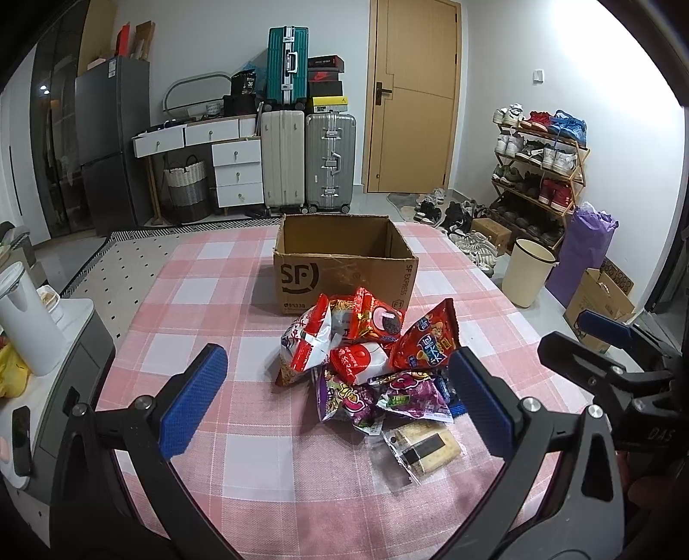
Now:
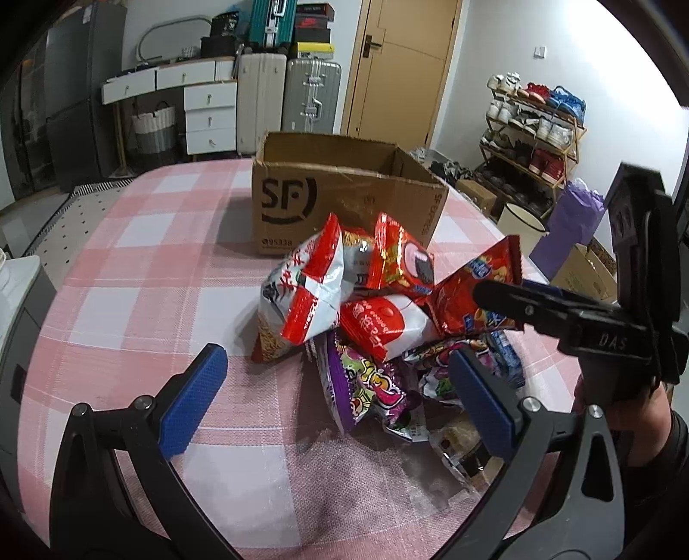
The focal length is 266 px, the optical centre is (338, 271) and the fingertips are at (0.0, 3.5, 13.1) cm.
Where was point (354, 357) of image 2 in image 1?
[336, 381]
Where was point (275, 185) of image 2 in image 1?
[290, 268]
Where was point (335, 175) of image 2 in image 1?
[330, 260]
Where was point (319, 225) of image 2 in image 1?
[316, 299]
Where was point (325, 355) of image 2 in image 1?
[319, 380]
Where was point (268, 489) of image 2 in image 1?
[278, 463]
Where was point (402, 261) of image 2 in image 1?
[371, 321]
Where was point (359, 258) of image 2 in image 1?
[346, 318]
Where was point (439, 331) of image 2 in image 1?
[392, 366]
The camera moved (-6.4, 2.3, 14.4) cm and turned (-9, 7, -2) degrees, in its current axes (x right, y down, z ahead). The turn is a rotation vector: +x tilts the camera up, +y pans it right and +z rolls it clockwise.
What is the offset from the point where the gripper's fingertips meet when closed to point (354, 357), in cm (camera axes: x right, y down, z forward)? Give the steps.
In image 1: (336, 381)
Lens distortion: small
Without the rotation = (336, 381) rotated by (9, -7, 2) degrees = (301, 335)
Disparity in x = 301 - 354 = -53 px
Pixels from centre = 301 - 338 = -37 px
Depth = (focal length · move right - pixels from centre · move ahead) / disparity = (266 · (-6.4) - (-37) · 14.4) / (-53) = (-1702.4 - (-532.8)) / (-53) = -1169.6 / (-53) = 22.1 cm
Right of the camera ≈ 1.4 cm
Down from the camera ≈ 7.4 cm
From the fingertips = (right, down, depth) - fingertips = (1.4, 7.4, 22.1) - (0.0, 3.5, 13.1) = (1.4, 3.9, 9.0) cm
Would closing now pinch that exact spot? no
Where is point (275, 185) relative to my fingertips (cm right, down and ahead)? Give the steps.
In image 1: (290, 268)
Lens distortion: too large to triangulate
Depth ≈ 31.1 cm
Right of the camera ≈ -7.7 cm
Down from the camera ≈ -10.7 cm
From the fingertips = (right, down, depth) - fingertips = (-7.7, -10.7, 31.1) - (0.0, 3.5, 13.1) = (-7.7, -14.2, 18.0) cm
Would closing now pinch that exact spot? no
